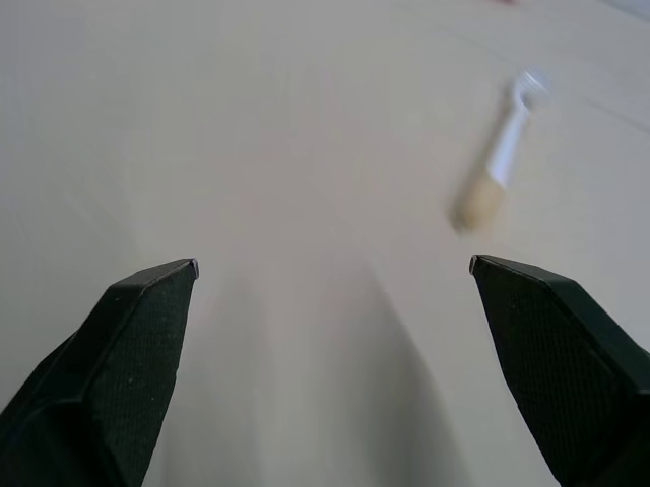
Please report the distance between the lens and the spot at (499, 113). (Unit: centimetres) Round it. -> 22 cm.
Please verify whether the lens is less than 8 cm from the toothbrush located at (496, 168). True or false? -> False.
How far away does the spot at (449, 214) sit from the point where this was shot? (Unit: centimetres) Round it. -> 17 cm.
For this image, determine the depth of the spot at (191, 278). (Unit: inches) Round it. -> 4 in.
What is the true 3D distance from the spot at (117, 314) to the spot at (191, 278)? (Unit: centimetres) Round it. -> 4 cm.
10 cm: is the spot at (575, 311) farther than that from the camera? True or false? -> False.
